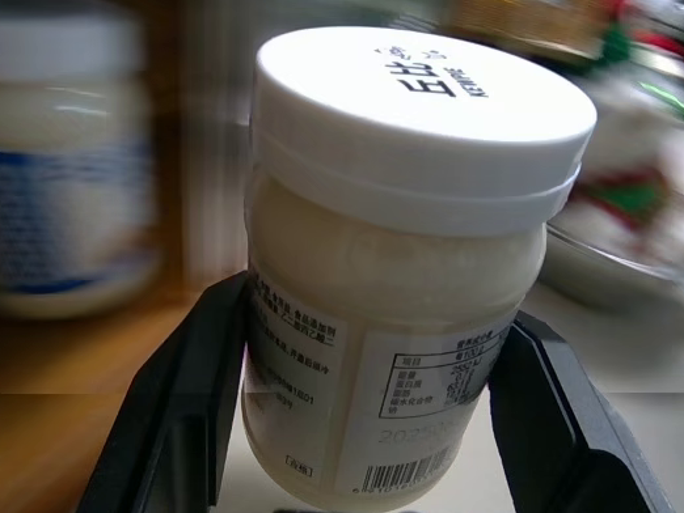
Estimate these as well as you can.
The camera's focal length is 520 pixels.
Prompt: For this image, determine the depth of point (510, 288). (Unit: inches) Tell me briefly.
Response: Looks like 3.0 inches.

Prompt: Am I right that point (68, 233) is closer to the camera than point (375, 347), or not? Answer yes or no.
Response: no

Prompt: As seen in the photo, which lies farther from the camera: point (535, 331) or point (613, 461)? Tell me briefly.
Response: Point (535, 331) is deeper.

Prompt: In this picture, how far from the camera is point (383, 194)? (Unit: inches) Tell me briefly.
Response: Looks like 2.5 inches.

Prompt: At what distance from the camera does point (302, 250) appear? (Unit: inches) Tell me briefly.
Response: Looks like 2.9 inches.

